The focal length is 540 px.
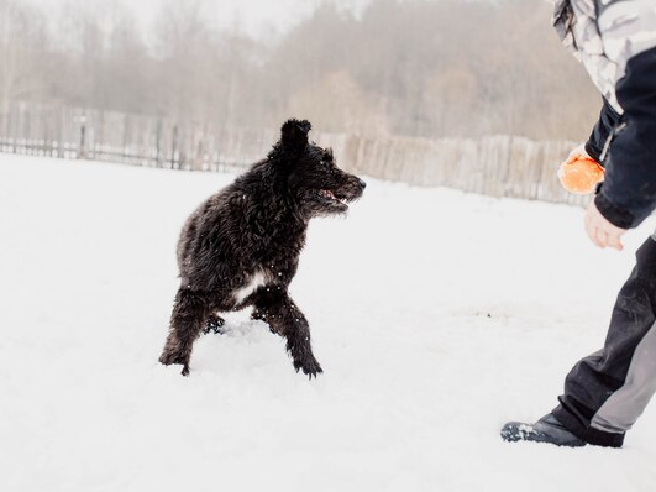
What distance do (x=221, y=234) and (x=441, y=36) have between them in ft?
125

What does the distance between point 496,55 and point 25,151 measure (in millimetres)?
25209

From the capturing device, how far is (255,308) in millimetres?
3663

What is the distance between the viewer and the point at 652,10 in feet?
5.17

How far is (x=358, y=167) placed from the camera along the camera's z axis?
22115 millimetres

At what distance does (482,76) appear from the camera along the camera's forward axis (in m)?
32.1

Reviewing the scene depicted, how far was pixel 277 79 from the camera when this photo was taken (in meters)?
38.4

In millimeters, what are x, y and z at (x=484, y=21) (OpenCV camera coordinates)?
(10573, -15113, 36390)

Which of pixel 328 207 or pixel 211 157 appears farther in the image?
pixel 211 157

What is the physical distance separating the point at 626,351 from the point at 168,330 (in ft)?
8.53

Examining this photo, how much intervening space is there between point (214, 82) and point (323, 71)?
297 inches

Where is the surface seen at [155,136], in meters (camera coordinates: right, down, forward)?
(-6.92, -4.38, 21.97)

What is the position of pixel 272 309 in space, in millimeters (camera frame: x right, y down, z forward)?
(-346, 396, 3401)

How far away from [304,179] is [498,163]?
17.0 meters

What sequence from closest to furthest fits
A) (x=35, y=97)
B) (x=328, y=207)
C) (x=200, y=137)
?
1. (x=328, y=207)
2. (x=200, y=137)
3. (x=35, y=97)

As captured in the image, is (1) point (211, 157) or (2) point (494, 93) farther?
(2) point (494, 93)

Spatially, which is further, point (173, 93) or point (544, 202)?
point (173, 93)

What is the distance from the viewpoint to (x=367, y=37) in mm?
39624

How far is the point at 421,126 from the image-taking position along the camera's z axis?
33.5 metres

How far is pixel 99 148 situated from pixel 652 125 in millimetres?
22440

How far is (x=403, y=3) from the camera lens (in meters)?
40.2

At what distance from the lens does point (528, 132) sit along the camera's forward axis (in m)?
26.4

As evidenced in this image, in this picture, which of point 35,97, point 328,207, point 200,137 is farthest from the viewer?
point 35,97
